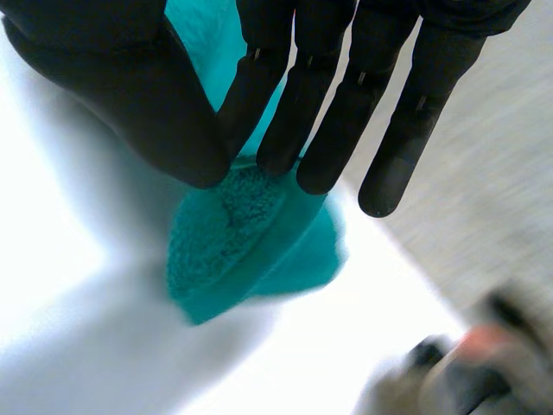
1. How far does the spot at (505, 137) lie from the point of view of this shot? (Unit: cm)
48.7
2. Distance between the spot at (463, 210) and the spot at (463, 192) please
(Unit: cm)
2.9
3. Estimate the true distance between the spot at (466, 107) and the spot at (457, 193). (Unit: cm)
13.1
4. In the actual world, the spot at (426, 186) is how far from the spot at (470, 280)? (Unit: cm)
16.7
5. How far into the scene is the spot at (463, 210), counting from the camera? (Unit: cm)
53.6
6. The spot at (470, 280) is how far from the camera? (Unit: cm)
54.5
